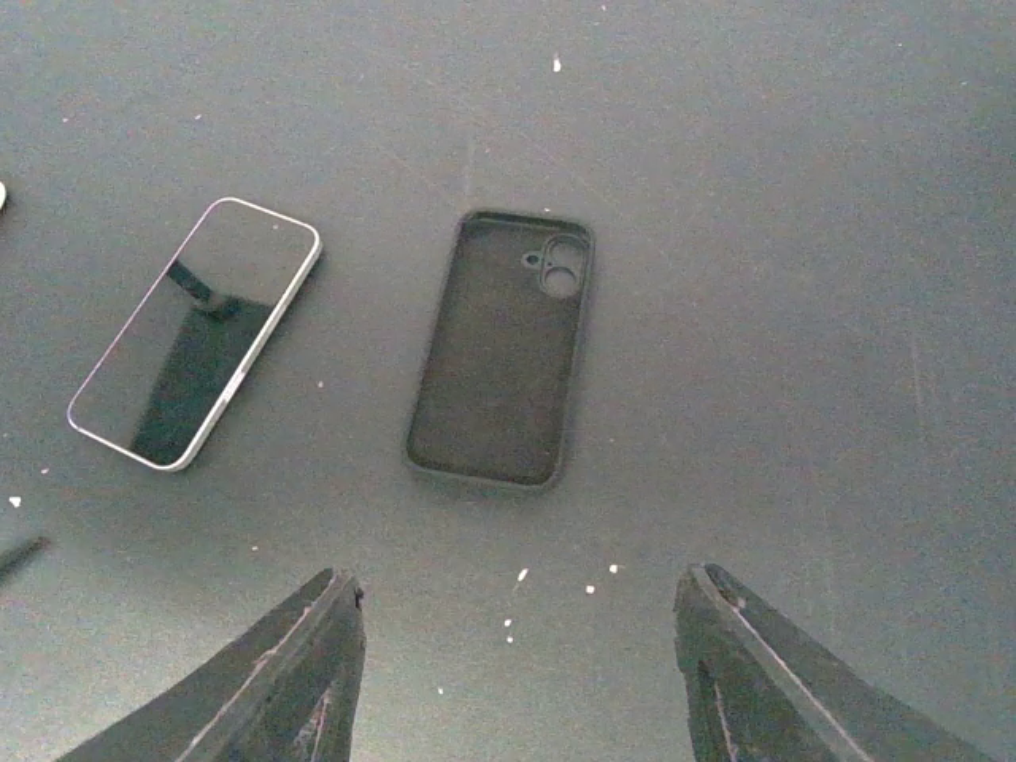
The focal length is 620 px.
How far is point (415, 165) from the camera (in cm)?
36.4
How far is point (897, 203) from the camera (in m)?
0.344
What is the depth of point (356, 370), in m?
0.315
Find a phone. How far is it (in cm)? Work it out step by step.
Position in the image: (153, 397)
Opposite edges: (117, 451), (275, 213)
Size in pixels = sqrt((275 - 117)**2 + (451 - 213)**2) = 286 px
Physical size ~ 15.0 cm
Distance from the camera = focal length * physical size / size in pixels = 620 * 15.0 / 286 = 32.5 cm
